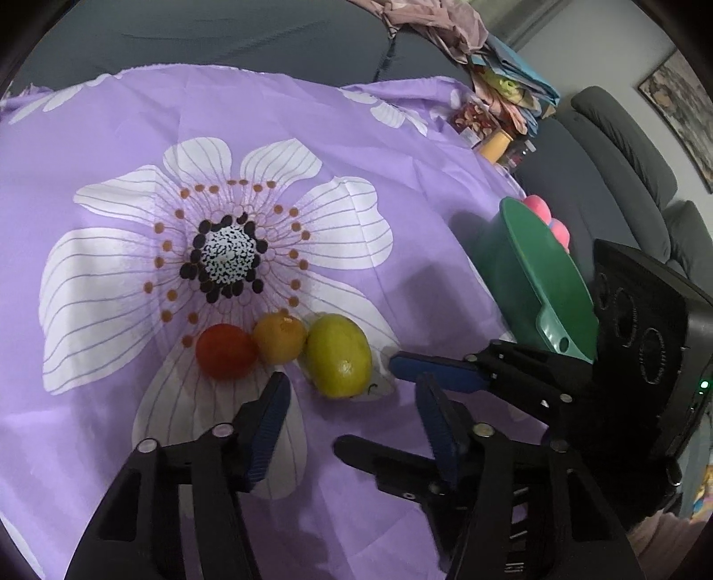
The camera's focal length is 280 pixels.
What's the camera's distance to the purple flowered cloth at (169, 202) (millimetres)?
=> 116mm.
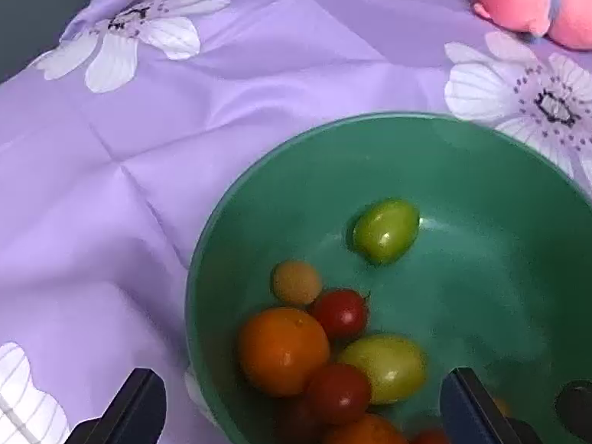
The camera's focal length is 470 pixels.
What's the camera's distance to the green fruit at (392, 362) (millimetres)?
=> 216mm.
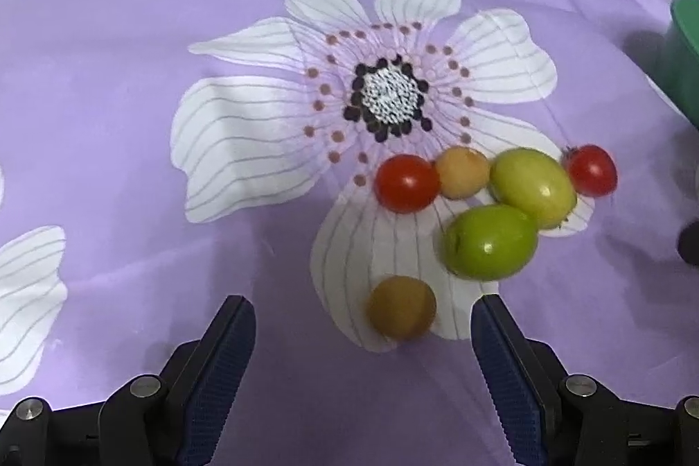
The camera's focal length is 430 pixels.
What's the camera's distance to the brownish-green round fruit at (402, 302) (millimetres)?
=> 152mm.
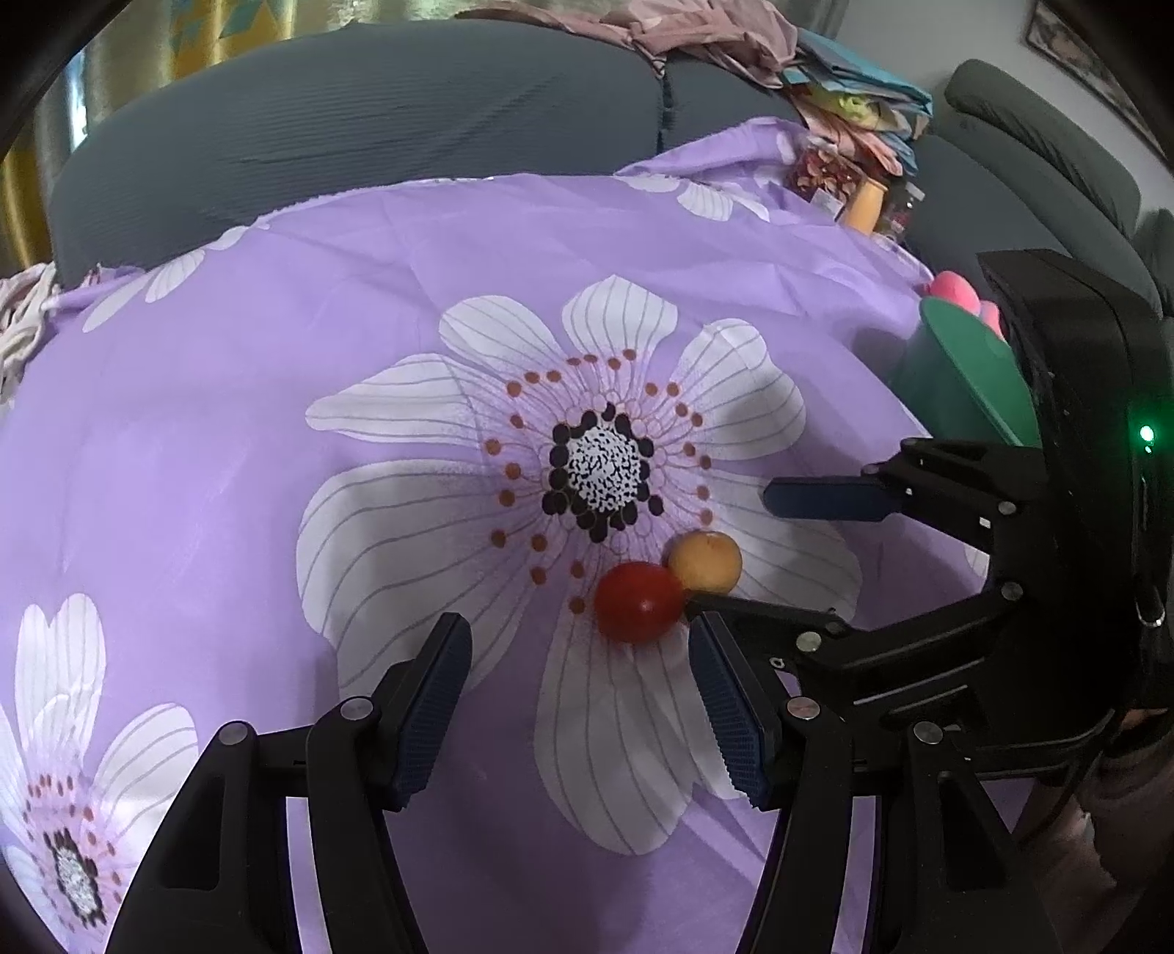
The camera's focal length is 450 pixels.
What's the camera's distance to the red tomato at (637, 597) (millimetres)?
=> 138mm.
